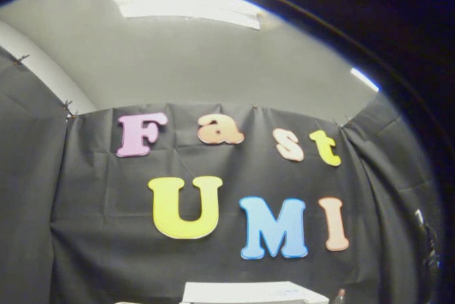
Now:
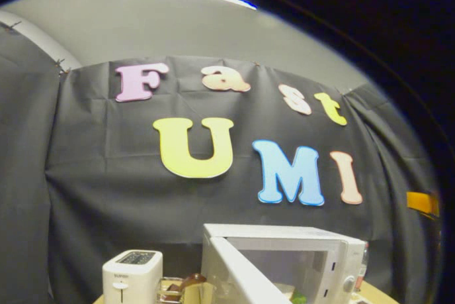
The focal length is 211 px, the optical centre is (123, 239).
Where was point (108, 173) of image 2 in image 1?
[105, 229]
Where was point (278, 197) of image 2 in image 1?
[260, 253]
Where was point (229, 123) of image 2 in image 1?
[218, 182]
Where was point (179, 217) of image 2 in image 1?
[166, 273]
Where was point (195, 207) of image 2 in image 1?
[181, 265]
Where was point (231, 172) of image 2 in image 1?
[216, 231]
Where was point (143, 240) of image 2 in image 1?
[133, 292]
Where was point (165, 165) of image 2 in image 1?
[156, 226]
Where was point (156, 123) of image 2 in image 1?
[151, 183]
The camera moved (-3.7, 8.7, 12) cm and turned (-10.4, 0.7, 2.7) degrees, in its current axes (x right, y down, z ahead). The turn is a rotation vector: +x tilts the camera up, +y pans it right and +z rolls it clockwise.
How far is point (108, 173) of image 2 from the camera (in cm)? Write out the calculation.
In image 1: (105, 229)
Lens distortion: too large to triangulate
Depth by eye ≈ 83.8 cm
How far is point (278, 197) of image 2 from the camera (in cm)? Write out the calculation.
In image 1: (260, 253)
Lens distortion: too large to triangulate
Depth by eye ≈ 70.3 cm
